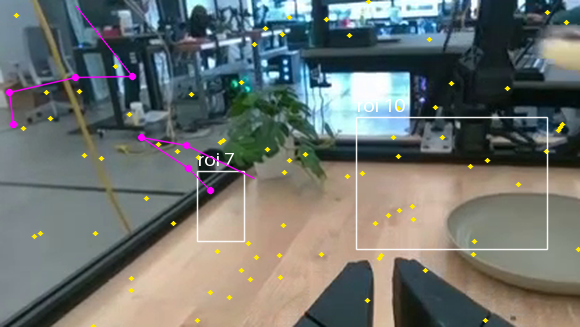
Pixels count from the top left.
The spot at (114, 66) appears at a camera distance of 368.6 cm.
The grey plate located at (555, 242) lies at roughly 42.7 cm from the camera.
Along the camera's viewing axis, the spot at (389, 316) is 35.3 cm out.
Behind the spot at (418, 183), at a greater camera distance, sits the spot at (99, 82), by 340.9 cm.
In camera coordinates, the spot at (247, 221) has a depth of 55.2 cm.
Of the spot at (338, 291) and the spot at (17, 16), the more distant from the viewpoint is the spot at (17, 16).
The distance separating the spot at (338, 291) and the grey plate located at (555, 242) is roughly 43.4 cm.
